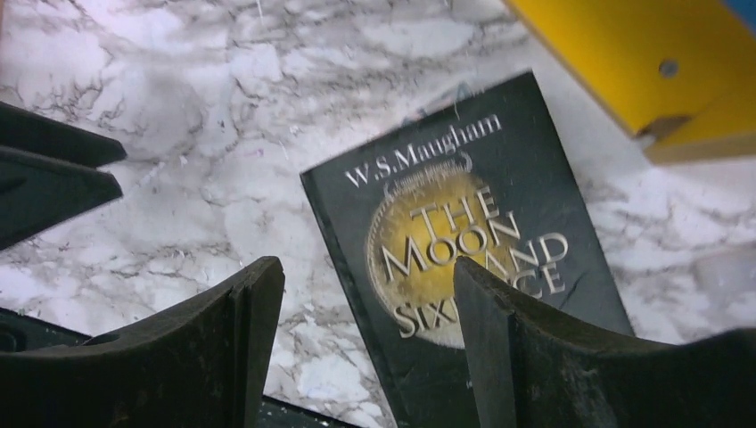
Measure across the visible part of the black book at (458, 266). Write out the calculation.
Physical size ~ 14.8 cm
Endpoints: (352, 309), (588, 214)
Size in the image = sqrt((588 - 352)**2 + (309 - 214)**2) = 254 px
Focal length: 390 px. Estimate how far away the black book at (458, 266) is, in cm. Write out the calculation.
Distance from the camera = focal length * physical size / size in the image = 390 * 14.8 / 254 = 22.7 cm
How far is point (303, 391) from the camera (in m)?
0.306
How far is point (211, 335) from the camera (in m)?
0.087
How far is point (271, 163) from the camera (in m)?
0.295
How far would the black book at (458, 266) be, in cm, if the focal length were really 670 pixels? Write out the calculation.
Distance from the camera = focal length * physical size / size in the image = 670 * 14.8 / 254 = 39.0 cm
